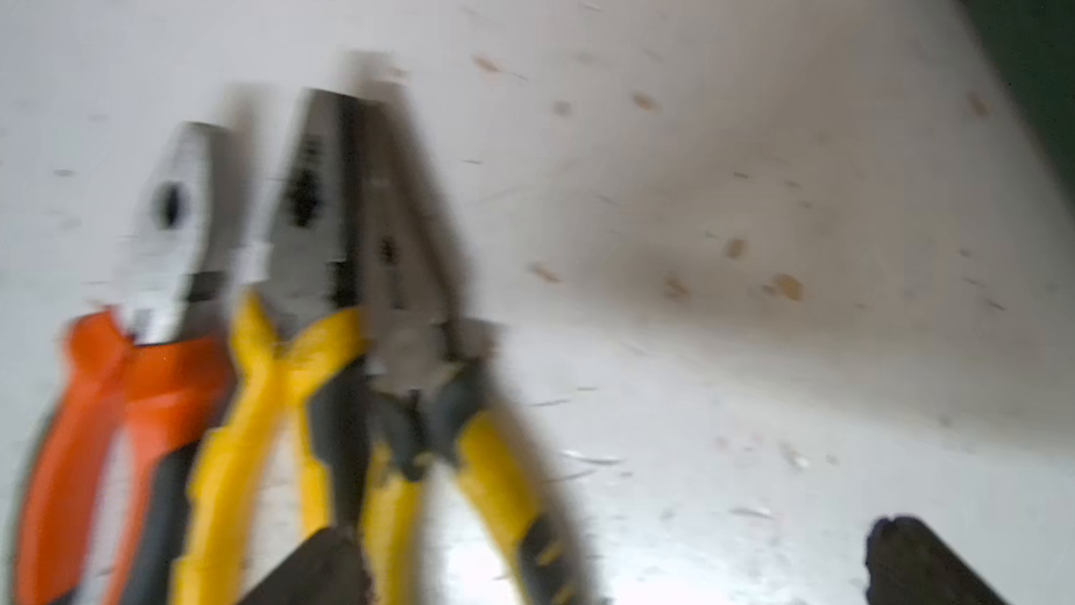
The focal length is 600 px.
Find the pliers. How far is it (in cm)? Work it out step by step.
Location: (145, 351)
Edges: (64, 389), (206, 429)
Size in the image = √((206 - 64)² + (429 - 389)²) = 148 px
Real size ≈ 4.1 cm
Distance = focal length × real size / size in the image = 600 × 4.1 / 148 = 16.6 cm
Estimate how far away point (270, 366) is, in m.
0.154
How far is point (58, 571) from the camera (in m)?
0.177
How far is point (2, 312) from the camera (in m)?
0.190
